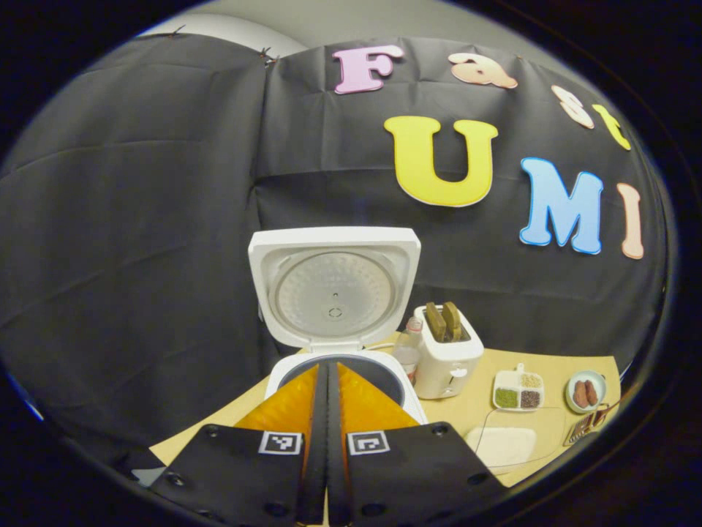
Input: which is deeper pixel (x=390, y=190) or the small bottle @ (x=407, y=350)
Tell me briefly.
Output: Of pixel (x=390, y=190) and the small bottle @ (x=407, y=350), the one sitting further away is pixel (x=390, y=190).
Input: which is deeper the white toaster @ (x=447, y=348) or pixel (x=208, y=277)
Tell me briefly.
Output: Of the white toaster @ (x=447, y=348) and pixel (x=208, y=277), the one sitting further away is pixel (x=208, y=277).
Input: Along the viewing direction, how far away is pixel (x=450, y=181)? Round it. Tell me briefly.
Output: The camera is separated from pixel (x=450, y=181) by 0.62m.
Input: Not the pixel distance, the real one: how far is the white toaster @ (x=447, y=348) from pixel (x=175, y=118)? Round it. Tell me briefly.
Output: Between the white toaster @ (x=447, y=348) and pixel (x=175, y=118), the distance is 1.07m.
